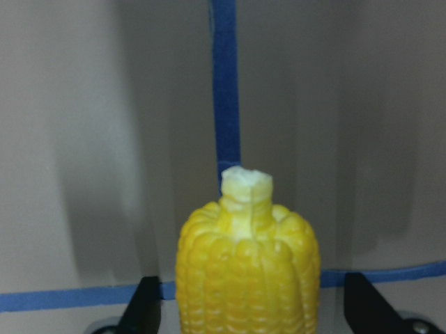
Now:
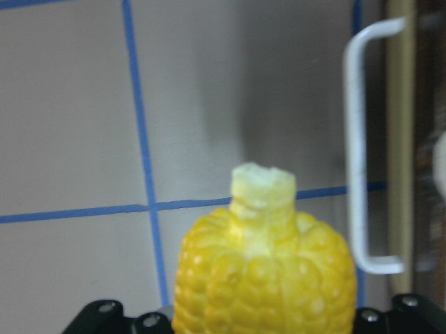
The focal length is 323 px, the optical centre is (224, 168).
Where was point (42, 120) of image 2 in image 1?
out of view
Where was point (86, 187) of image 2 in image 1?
[53, 237]
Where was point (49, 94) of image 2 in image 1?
out of view
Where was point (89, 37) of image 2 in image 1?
out of view
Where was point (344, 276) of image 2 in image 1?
moved
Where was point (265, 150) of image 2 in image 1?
out of view
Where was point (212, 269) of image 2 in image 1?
moved
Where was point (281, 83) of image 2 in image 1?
out of view
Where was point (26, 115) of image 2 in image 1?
out of view
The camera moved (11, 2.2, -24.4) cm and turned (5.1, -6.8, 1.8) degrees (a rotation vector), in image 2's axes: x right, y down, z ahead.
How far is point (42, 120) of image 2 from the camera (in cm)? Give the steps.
Match in image 1: out of view, so can't triangulate
Depth ≈ 37.7 cm
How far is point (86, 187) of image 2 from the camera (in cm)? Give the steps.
Match in image 1: (53, 237)
Lens distortion: small
Corrected for the turn = (53, 237) rotated by (-5.1, 6.8, -1.8) degrees = (99, 268)
Disparity in y = 268 - 187 = 81 px
Pixels from centre = 268 - 168 = 100 px
Depth = (focal length * move down - pixels from centre * move ahead) / disparity = (323 * 2.2 - 100 * (-24.4)) / 81 = (710.6 - (-2440)) / 81 = 3150.6 / 81 = 38.9 cm
